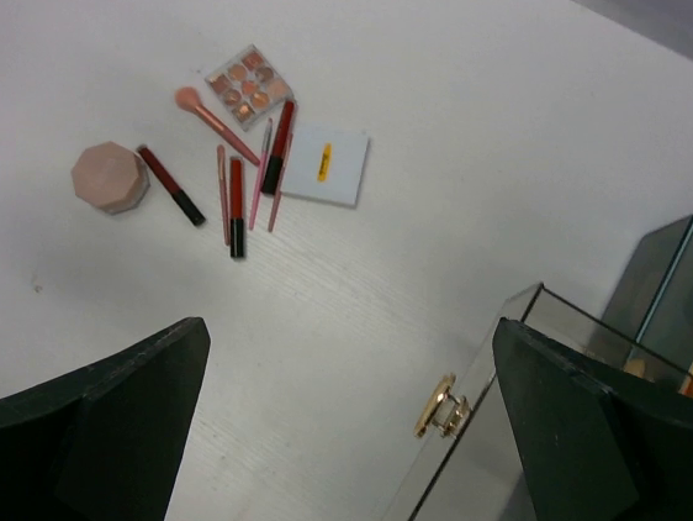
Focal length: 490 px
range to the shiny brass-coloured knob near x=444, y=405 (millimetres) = 271
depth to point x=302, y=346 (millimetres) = 458
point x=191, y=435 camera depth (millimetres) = 445
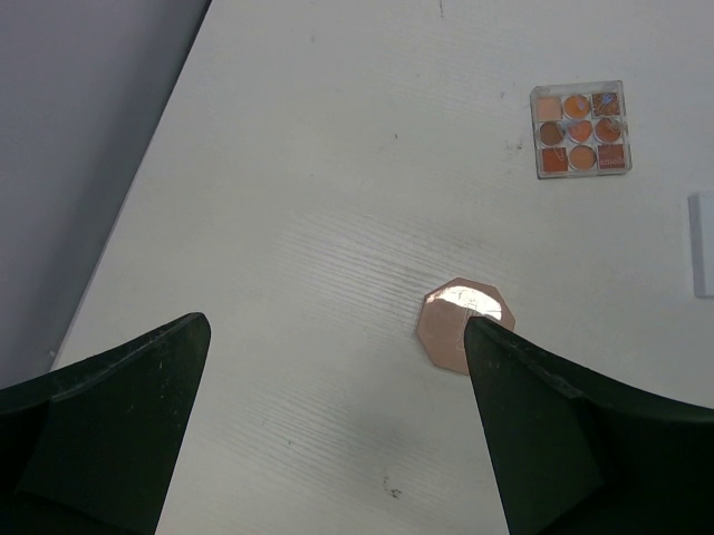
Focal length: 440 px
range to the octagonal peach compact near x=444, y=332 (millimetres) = 293
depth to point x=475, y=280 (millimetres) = 323
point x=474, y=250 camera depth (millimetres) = 325
